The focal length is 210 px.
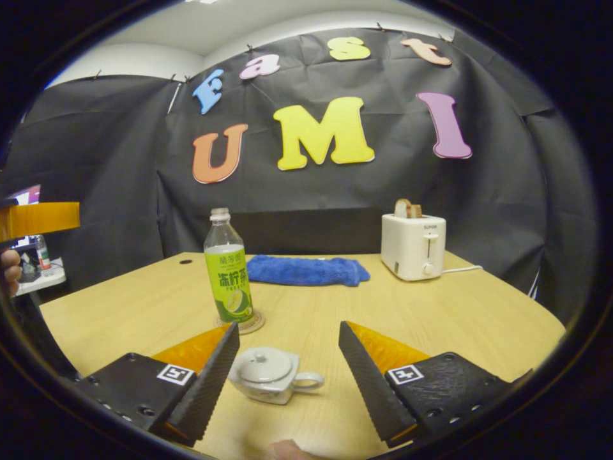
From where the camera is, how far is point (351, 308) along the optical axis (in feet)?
1.190

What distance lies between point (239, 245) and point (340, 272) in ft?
1.031

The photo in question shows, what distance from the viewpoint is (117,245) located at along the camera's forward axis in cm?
73.4

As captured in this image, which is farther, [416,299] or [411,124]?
[411,124]

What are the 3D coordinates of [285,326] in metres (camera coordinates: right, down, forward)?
(-0.032, 0.179, 0.311)

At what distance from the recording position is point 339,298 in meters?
0.407

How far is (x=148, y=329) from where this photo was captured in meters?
0.257

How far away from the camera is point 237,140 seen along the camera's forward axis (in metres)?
0.831

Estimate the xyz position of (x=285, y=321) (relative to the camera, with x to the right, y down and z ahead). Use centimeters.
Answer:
(-3.4, 17.5, 32.9)

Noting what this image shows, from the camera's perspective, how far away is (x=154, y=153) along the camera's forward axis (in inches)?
34.90

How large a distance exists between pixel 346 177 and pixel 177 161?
0.878 m

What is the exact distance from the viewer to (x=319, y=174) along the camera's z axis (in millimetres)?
754

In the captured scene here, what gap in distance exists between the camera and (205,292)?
1.488ft

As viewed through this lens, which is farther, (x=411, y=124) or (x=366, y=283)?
(x=411, y=124)

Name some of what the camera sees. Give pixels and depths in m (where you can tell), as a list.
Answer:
- round coaster (244,326): 0.298 m
- table (456,319): 0.261 m
- blue cloth (307,271): 0.553 m
- white toaster (413,246): 0.454 m
- small white teapot (269,375): 0.130 m
- water bottle (227,276)

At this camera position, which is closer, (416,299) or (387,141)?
(416,299)

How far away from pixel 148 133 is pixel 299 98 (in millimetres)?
834

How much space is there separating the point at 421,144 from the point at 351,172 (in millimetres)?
289
